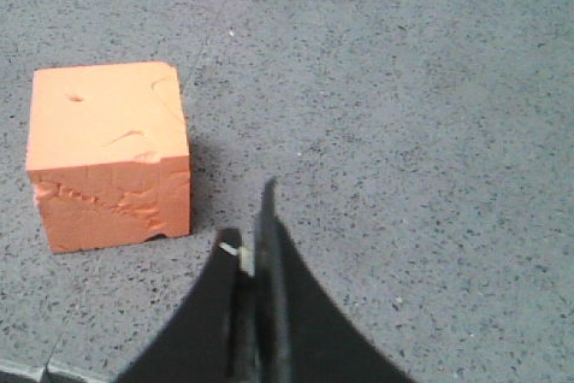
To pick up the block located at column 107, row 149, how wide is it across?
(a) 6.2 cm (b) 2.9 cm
a
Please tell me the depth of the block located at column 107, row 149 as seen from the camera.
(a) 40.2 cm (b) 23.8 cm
b
